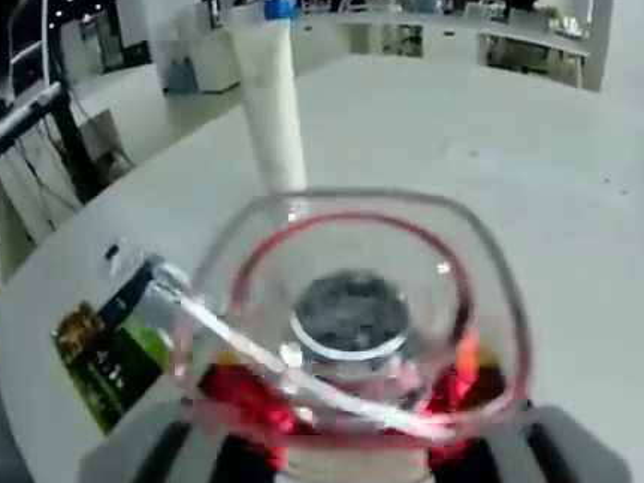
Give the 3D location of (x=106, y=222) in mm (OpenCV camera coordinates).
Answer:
(-292, -15, 349)

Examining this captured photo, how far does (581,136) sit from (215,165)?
59.8 centimetres

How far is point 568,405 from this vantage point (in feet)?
0.45

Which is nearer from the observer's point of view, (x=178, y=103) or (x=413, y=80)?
(x=413, y=80)

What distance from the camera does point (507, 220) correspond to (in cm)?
26.9

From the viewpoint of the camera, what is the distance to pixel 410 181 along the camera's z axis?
1.098 feet

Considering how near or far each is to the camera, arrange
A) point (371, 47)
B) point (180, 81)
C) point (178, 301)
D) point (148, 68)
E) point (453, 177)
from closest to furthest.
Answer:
point (178, 301), point (453, 177), point (148, 68), point (371, 47), point (180, 81)

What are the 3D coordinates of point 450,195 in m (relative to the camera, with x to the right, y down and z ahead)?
(0.136, -0.047, 0.309)

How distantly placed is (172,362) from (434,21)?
2589 mm

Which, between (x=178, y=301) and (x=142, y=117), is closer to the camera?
(x=178, y=301)

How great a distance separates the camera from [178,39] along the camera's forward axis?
3086 mm

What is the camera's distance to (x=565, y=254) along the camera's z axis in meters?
0.23

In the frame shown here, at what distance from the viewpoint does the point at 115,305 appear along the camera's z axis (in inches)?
9.65

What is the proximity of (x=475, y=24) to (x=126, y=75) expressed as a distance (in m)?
2.52

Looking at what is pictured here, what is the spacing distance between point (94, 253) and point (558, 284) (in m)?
0.48

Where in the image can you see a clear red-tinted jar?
(351, 320)

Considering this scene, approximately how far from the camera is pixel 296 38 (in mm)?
2294

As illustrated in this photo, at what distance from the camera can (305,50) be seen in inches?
92.38
